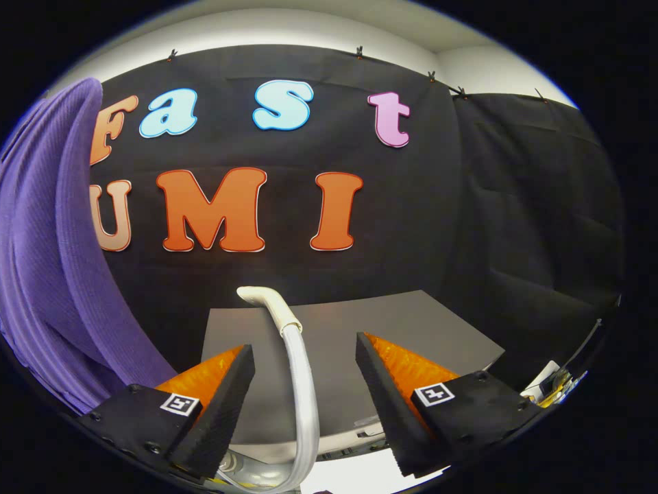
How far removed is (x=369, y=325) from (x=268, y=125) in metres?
0.751

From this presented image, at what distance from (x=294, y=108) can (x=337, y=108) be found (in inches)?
6.52

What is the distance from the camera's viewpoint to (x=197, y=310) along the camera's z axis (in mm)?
771

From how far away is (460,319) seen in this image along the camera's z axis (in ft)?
1.455

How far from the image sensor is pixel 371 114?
2.455 feet

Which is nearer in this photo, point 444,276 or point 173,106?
point 173,106

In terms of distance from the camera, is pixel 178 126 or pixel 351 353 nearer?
pixel 351 353

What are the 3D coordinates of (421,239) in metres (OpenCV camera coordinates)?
(0.424, -0.044, 0.971)

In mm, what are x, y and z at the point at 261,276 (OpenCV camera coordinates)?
(-253, 126, 813)

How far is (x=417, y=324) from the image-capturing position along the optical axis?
16.65 inches

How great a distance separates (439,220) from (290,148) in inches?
29.49

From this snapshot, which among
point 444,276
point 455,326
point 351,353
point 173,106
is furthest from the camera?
point 444,276

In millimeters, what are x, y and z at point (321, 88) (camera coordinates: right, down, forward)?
(-6, -698, 656)

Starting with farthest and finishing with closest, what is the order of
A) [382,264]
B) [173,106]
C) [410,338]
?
[382,264] → [173,106] → [410,338]

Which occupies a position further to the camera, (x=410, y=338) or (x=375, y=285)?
(x=375, y=285)

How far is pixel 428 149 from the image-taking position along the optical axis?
0.867 m

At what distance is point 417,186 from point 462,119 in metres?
0.631

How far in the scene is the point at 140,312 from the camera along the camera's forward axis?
0.688 m

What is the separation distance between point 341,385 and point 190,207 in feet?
2.390

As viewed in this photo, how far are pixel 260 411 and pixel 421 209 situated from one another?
983mm

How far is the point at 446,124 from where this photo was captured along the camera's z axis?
0.866 metres

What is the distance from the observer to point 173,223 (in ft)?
2.094

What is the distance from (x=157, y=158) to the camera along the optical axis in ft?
1.785
